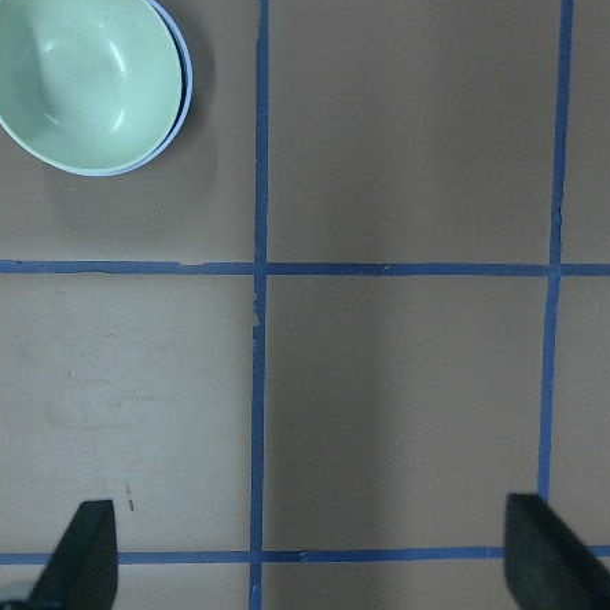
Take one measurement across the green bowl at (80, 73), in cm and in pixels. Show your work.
Real size ~ 13.3 cm
Edges: (7, 132), (150, 6)
Apparent size = sqrt((150 - 7)**2 + (132 - 6)**2) = 191 px
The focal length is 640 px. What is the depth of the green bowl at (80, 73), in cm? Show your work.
Depth = focal length * real size / apparent size = 640 * 13.3 / 191 = 44.6 cm
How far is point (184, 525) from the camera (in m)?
0.526
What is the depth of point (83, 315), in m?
0.511
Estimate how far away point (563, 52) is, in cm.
51.1
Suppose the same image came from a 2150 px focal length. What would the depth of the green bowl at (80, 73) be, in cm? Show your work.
Depth = focal length * real size / apparent size = 2150 * 13.3 / 191 = 149.7 cm
